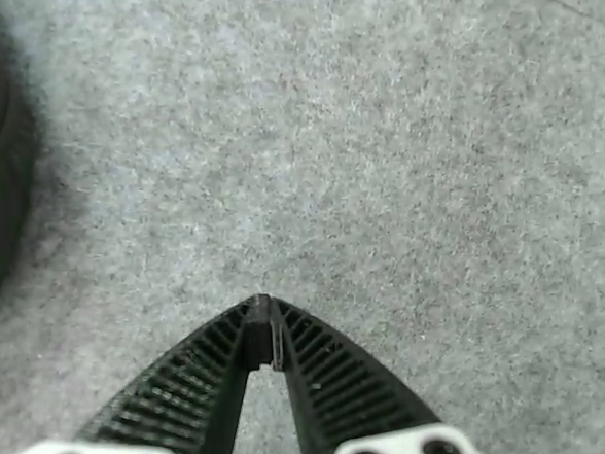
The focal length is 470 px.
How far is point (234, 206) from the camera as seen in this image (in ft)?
0.489

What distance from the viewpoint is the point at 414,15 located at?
158mm

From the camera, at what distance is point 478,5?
160 mm

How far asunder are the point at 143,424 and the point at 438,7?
15.1 centimetres

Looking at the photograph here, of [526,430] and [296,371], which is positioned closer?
[296,371]

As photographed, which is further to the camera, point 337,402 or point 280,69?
point 280,69

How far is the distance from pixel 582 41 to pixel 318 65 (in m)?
0.092

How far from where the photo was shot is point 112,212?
0.477 ft

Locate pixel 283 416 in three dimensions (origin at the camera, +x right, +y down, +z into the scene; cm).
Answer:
(-0.6, 6.0, 14.8)

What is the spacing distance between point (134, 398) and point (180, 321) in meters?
0.058

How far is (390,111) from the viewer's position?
15.6 cm

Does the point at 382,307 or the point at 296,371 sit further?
the point at 382,307

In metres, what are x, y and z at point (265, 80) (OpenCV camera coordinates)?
(-0.012, -0.047, 0.152)

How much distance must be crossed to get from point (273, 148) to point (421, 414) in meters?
0.094

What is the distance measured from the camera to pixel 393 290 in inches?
6.03

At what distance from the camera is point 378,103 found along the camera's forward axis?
6.12 inches

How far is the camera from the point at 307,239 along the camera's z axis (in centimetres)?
15.1

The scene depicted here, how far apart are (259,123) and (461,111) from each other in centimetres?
6.7

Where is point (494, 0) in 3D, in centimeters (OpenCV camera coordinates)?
(6.5, -7.7, 16.1)

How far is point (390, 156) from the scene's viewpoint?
0.155 meters

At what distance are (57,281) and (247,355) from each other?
6.9 centimetres
